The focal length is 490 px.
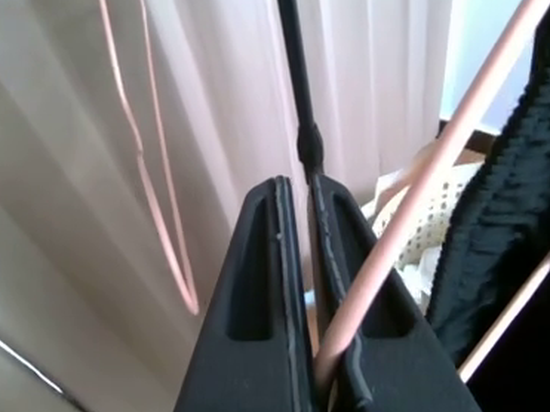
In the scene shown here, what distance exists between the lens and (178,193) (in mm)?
887

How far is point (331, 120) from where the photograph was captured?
45.45 inches

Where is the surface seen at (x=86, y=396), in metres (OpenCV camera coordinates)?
(-0.343, 0.346, 0.864)

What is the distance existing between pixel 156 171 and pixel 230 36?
0.263 meters

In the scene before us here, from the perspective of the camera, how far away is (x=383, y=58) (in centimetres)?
126.0

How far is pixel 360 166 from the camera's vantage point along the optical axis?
138.0 cm

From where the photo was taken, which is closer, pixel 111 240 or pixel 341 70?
pixel 111 240

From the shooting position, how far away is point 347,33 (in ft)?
3.541

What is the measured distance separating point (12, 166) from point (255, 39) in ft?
1.517

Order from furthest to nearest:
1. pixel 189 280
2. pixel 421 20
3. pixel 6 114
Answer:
pixel 421 20 → pixel 189 280 → pixel 6 114

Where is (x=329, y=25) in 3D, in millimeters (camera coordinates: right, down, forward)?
(112, -373, 1015)

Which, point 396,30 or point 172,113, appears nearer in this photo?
point 172,113

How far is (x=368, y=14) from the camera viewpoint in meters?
1.120

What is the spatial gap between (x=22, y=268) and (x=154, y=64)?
35.3cm

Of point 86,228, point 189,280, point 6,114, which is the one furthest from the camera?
point 189,280

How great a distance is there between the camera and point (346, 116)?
1210 mm

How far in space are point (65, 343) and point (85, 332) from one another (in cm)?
4.0

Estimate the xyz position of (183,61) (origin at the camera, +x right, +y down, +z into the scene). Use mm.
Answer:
(-145, -227, 764)

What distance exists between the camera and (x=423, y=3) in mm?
1329

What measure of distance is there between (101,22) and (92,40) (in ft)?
0.088

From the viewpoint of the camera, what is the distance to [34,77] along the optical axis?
1.951ft

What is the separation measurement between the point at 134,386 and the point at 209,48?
682 millimetres

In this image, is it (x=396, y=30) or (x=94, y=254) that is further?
(x=396, y=30)
